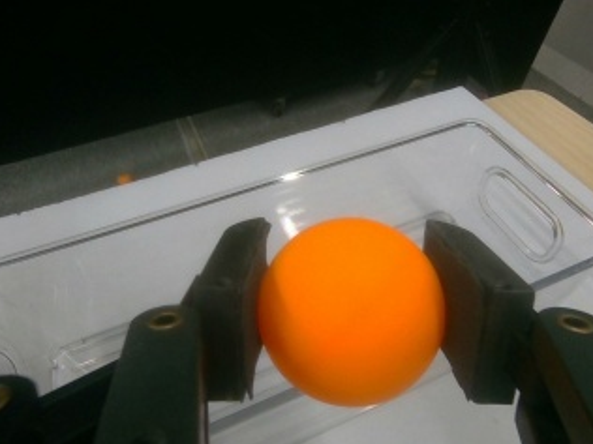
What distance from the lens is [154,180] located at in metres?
0.30

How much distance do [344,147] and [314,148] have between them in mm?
24

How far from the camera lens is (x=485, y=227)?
0.25 metres

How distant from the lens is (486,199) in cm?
23.5

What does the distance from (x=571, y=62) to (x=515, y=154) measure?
1.89 m

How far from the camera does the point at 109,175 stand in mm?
1221

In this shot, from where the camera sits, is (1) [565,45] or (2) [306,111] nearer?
(2) [306,111]

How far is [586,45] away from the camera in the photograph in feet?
5.70

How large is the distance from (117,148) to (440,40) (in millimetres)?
1061

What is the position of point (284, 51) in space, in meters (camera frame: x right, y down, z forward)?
(-0.037, -0.525, 1.255)

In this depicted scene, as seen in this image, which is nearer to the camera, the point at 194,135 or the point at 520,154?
the point at 520,154

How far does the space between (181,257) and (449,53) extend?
135.5 centimetres

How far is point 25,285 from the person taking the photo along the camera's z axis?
182mm

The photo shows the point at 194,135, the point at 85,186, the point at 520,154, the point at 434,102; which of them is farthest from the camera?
the point at 194,135

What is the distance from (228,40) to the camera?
1159 millimetres

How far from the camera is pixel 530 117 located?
1.221 feet

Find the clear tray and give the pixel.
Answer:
(530, 210)

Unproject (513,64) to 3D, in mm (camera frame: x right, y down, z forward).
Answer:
(653, -475, 1206)
